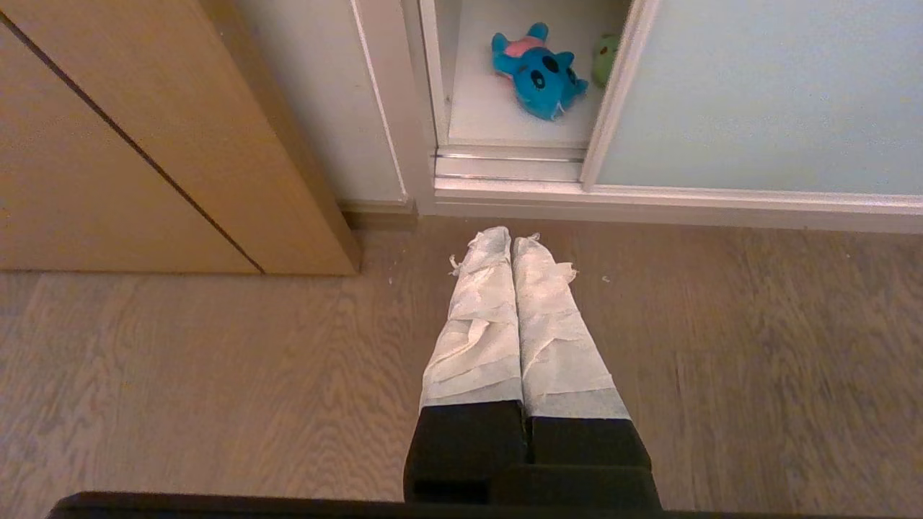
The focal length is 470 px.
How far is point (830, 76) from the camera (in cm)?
55.4
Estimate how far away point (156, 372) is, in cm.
75.0
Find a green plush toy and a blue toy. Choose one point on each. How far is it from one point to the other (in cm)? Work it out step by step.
Green plush toy: at (603, 51), depth ≈ 81.6 cm
Blue toy: at (549, 85), depth ≈ 77.0 cm
Gap across the image ≈ 13.0 cm
Depth gap = 81.6 - 77.0 = 4.6 cm
Distance = sqrt(gap across the image^2 + depth gap^2) = sqrt(13.0^2 + 4.6^2) = 13.8 cm
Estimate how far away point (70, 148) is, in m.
0.49
